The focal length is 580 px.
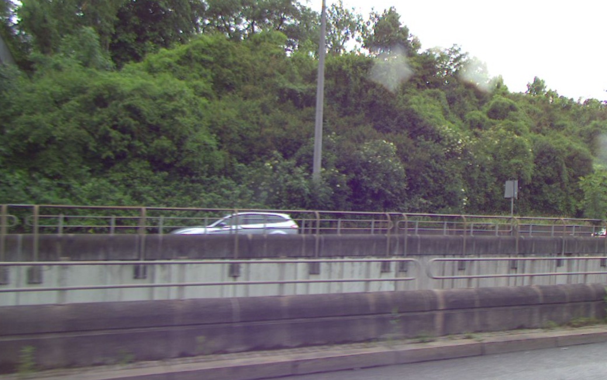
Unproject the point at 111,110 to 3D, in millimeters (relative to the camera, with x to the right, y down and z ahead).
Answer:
(-7517, -2953, 23720)

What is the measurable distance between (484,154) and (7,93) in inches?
911

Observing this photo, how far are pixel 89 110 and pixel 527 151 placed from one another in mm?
23509

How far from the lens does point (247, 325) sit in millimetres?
6515

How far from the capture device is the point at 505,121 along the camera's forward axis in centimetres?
3542

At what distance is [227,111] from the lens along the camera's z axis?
2666 centimetres

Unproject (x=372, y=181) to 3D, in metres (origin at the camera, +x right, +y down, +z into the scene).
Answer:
(3.23, -0.36, 26.82)

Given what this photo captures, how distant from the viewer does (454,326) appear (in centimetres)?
767

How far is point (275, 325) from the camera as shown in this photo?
6688mm

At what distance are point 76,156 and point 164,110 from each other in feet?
13.0

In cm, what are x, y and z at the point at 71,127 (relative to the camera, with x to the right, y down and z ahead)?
(-875, -224, 2285)

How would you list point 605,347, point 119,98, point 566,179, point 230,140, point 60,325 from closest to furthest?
point 60,325
point 605,347
point 119,98
point 230,140
point 566,179

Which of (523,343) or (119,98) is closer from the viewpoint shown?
(523,343)

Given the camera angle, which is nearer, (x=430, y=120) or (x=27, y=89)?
(x=27, y=89)

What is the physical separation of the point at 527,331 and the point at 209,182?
1852 centimetres

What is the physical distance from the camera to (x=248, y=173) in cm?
2552

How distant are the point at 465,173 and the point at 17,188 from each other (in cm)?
2150

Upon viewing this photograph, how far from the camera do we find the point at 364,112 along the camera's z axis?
107 feet

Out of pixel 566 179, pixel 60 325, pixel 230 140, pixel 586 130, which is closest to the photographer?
pixel 60 325

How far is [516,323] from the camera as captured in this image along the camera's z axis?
807 cm

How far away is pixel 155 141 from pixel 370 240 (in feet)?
35.4

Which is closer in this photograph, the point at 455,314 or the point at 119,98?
the point at 455,314

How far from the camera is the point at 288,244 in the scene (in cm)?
1638
